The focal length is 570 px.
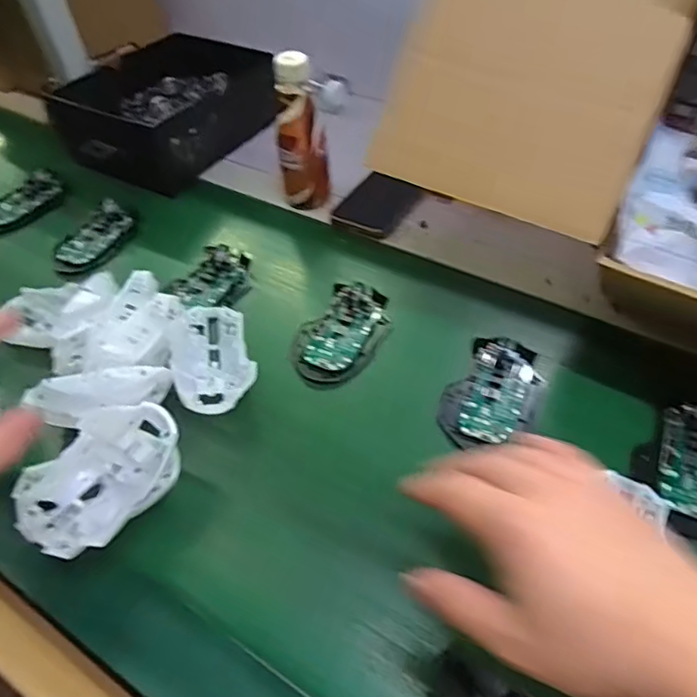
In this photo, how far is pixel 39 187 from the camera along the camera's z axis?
0.720m

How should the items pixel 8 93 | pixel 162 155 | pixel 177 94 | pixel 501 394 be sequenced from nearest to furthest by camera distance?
pixel 501 394 < pixel 162 155 < pixel 177 94 < pixel 8 93

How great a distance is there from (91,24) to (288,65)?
0.449 metres

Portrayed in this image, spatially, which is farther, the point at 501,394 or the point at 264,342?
the point at 264,342

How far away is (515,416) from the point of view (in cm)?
46.2

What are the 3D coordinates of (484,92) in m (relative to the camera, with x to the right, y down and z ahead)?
(0.105, -0.198, 0.442)

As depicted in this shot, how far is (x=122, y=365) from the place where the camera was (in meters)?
0.467

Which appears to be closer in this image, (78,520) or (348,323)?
(78,520)

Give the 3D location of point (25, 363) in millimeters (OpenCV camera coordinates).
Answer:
(-298, 14, 527)

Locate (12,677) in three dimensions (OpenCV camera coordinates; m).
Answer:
(-0.190, 0.186, 0.323)

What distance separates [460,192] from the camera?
46.0 cm

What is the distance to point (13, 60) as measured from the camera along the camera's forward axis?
0.874 metres

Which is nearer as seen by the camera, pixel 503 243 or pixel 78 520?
pixel 78 520

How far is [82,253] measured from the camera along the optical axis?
629 millimetres

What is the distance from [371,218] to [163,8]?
51.1 centimetres

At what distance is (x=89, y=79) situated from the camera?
2.495ft

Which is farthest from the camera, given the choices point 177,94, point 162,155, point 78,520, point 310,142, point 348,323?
point 177,94

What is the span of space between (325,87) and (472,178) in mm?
433

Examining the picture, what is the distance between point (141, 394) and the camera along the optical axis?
46.1 cm

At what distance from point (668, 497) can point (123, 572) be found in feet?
1.330

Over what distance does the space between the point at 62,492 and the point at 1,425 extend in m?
0.098

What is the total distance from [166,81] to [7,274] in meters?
0.619

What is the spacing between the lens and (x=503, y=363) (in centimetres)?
48.8
